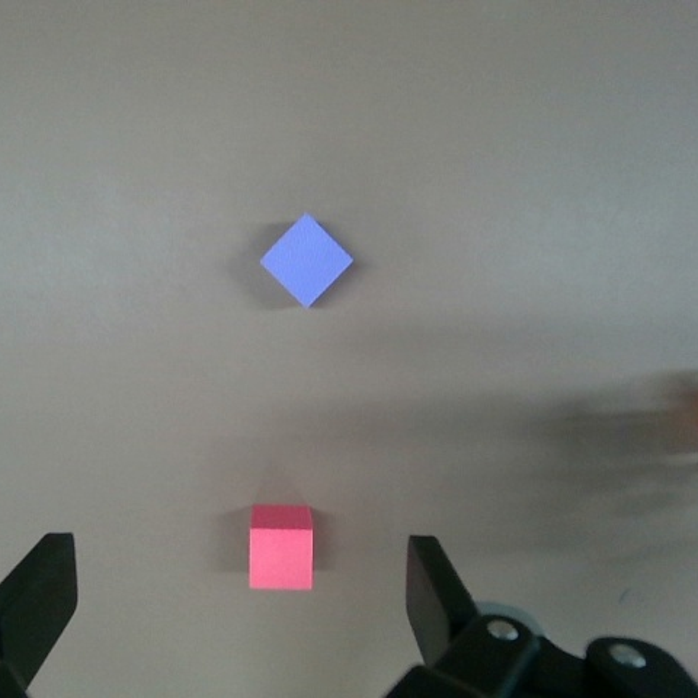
Determine the lateral and vertical displacement of the end effector required to align it with the purple cube at 304,261 in the tool frame. Round it.
right 3 cm / up 12 cm
Give the depth of the purple cube at 304,261 relative to the camera. Round it.
around 50 cm
How far must the fingertips go to be at the pinkish-red cube at 282,547? Round it.
around 39 cm
